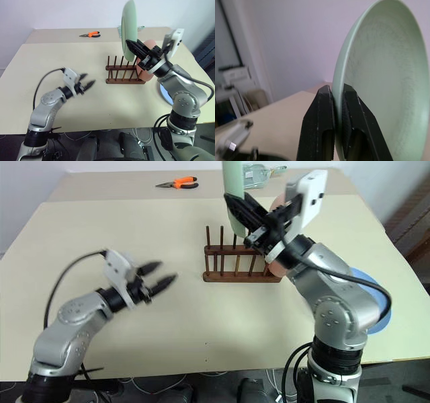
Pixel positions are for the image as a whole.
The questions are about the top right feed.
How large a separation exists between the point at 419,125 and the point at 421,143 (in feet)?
0.08

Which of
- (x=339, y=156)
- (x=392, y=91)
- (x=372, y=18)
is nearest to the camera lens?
(x=339, y=156)

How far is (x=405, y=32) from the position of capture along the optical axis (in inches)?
6.09

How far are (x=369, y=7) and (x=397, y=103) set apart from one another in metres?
0.13

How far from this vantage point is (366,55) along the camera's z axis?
0.415 ft

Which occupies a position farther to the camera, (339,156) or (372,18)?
(372,18)

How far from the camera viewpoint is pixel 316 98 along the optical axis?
0.07 meters

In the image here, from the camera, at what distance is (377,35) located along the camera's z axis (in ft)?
0.43

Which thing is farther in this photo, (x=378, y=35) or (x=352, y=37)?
(x=378, y=35)

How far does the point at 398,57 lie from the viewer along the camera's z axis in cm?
16.5

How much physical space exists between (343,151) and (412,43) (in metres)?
0.17

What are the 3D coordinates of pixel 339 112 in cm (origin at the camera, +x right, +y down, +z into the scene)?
(1.0, 1.7, 7.1)

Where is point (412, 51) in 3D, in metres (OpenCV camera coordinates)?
(0.120, -0.037, 0.172)

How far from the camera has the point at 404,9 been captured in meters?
0.13

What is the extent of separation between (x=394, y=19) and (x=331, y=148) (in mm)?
143

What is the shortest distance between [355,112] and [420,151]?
0.15 metres

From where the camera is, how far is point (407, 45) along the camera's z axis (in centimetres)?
16.6

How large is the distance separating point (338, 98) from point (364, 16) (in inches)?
2.29

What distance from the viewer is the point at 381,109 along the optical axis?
0.15m

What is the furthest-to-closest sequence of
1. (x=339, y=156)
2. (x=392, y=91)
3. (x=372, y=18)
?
(x=392, y=91) > (x=372, y=18) > (x=339, y=156)

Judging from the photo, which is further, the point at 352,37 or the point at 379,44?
the point at 379,44

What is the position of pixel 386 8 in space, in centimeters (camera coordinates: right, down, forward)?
(6.0, -6.7, 12.1)

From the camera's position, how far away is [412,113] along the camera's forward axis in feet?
0.59
